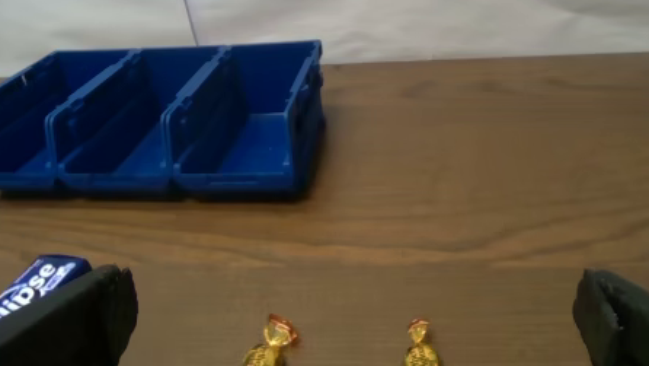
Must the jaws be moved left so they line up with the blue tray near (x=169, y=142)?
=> Yes
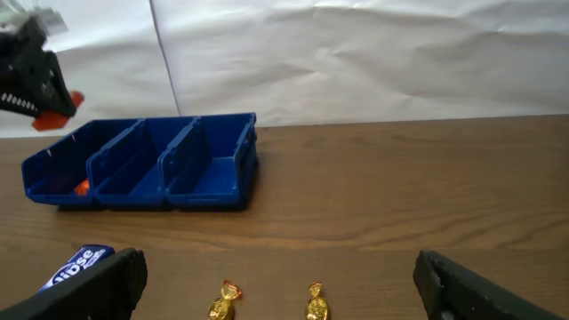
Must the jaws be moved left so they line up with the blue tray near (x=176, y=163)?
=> Yes
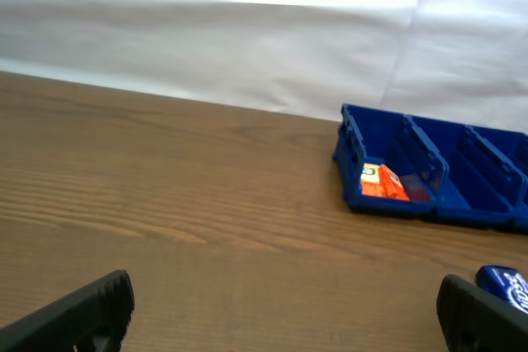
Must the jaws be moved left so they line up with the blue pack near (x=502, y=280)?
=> No
